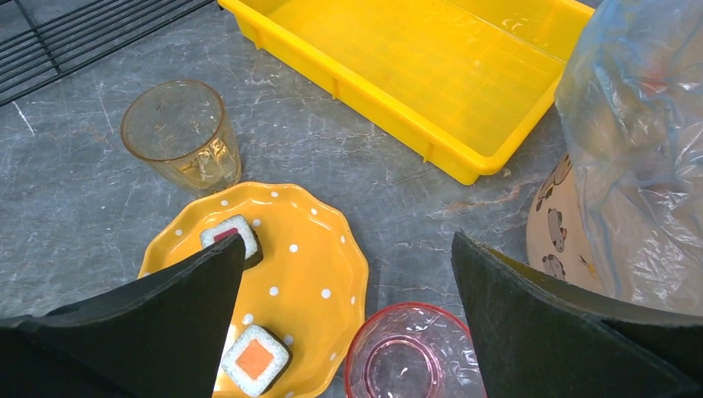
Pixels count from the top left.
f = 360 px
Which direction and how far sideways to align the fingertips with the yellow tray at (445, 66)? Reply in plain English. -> 11.6 centimeters to the right, roughly.
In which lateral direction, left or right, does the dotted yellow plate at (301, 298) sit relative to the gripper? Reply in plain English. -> The answer is left.
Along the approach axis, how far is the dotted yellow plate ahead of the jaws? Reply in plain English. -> 4.7 centimeters ahead.
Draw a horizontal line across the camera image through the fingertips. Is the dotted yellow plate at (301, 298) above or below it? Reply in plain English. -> The dotted yellow plate at (301, 298) appears below the fingertips in the camera image.
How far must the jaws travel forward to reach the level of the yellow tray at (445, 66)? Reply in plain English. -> 31.0 centimeters ahead.
